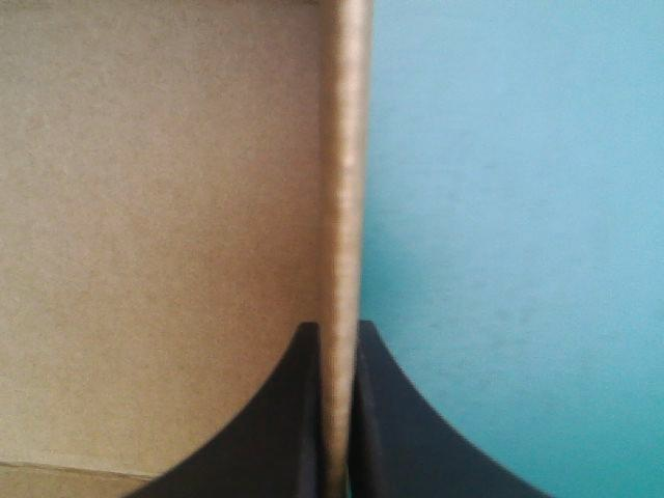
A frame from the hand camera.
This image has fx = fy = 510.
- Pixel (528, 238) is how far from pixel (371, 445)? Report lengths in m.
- approx. 0.181 m
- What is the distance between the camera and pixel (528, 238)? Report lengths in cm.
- approx. 23.2 cm
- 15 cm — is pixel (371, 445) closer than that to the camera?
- yes
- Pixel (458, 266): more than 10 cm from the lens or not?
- yes
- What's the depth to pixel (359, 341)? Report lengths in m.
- approx. 0.106 m
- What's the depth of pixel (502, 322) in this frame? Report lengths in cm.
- approx. 23.4 cm
